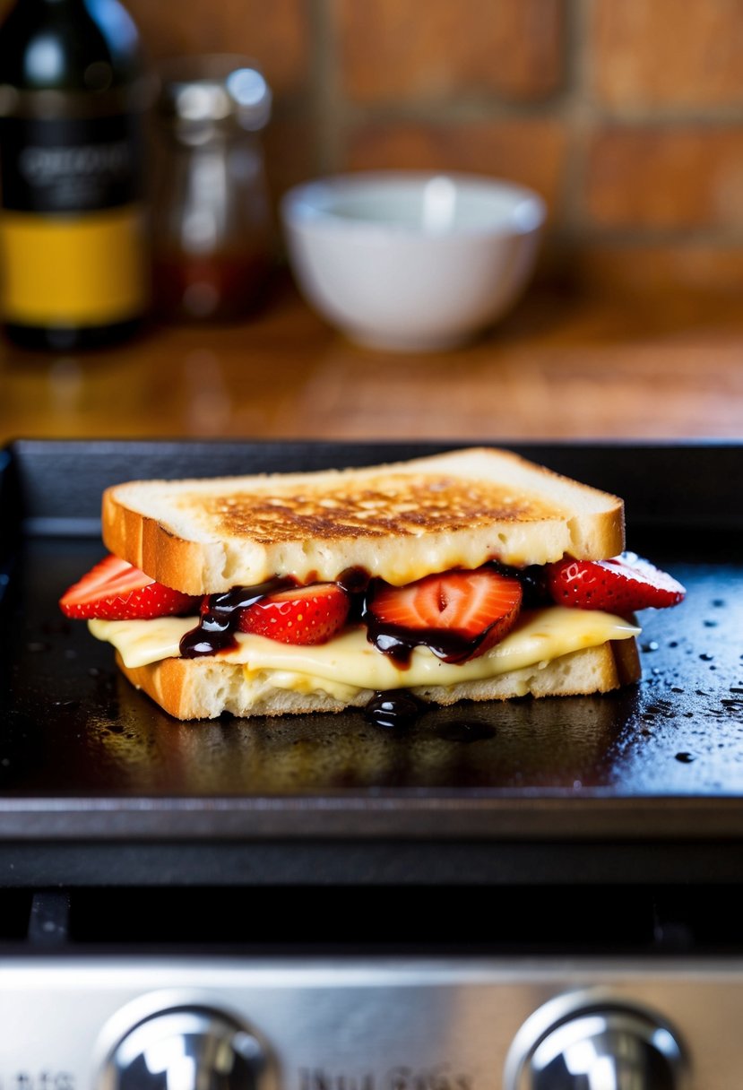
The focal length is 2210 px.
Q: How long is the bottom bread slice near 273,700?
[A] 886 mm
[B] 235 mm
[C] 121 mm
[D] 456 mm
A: C
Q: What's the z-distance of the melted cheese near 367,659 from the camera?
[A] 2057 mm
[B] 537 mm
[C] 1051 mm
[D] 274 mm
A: B
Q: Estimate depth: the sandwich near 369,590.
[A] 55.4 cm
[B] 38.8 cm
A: A
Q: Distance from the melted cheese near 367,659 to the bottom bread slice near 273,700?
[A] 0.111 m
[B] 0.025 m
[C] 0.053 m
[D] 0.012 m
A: B
